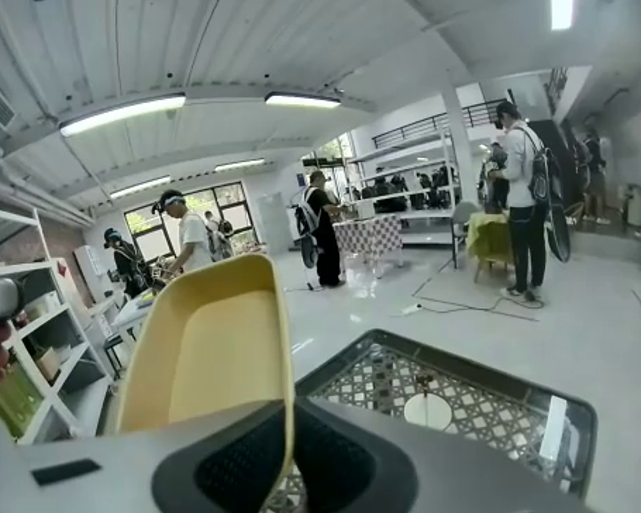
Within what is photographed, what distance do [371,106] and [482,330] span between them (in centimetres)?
430.2

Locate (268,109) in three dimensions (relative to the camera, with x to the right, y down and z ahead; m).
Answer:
(-0.768, -2.423, 3.148)

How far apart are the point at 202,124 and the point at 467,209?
13.115 feet

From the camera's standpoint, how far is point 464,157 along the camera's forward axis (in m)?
3.137

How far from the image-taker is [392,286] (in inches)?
98.82

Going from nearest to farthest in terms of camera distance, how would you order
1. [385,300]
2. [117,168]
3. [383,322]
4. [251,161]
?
[383,322] → [385,300] → [117,168] → [251,161]

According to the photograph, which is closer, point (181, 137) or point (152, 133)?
point (152, 133)

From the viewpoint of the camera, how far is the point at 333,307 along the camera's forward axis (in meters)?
2.317

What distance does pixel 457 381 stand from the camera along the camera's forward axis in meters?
0.400

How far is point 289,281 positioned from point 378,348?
122.61 inches

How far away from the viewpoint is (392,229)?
2887 mm

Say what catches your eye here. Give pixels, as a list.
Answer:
- wall (359,144)

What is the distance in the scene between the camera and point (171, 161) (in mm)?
3262

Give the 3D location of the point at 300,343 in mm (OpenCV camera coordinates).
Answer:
(-164, 766, 1776)

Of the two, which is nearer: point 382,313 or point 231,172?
point 382,313

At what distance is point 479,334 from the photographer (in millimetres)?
1353

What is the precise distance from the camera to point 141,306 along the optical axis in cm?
112.4

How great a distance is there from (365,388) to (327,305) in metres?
1.976
